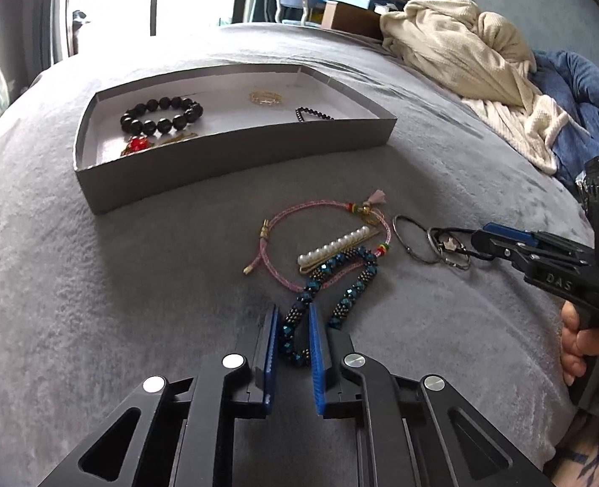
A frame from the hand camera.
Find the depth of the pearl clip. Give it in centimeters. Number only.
14.8
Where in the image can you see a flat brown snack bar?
Can't see any flat brown snack bar
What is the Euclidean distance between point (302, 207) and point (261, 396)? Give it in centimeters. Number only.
12.7
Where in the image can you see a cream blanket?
(464, 62)
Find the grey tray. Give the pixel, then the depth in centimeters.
(232, 159), 17.1 cm
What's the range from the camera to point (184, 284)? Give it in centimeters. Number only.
11.9
